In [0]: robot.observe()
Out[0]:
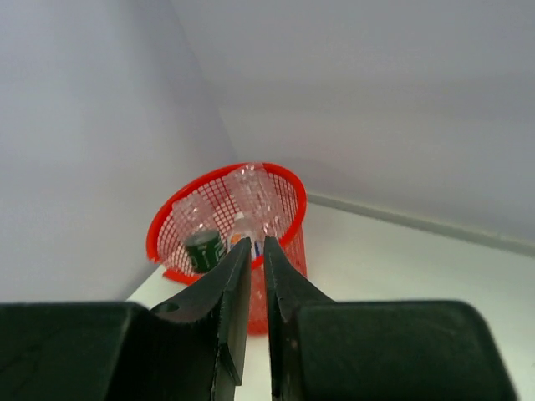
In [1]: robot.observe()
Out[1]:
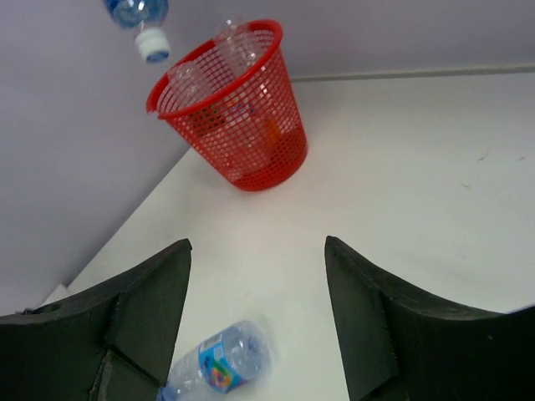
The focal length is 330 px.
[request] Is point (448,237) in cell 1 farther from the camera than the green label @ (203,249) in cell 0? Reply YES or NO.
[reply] NO
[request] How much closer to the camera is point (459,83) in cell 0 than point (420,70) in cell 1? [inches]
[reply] 6.5
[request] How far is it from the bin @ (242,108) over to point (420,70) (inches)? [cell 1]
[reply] 15.6
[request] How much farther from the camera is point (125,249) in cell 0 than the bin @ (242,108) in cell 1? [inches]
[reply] 9.6
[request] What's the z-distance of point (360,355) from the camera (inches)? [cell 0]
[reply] 1.4
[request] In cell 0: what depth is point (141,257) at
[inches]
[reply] 29.6
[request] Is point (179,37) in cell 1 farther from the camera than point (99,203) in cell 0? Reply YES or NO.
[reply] YES
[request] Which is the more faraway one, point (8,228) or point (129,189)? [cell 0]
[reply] point (129,189)
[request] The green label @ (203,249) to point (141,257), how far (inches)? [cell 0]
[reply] 11.7
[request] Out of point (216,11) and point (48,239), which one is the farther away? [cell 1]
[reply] point (216,11)
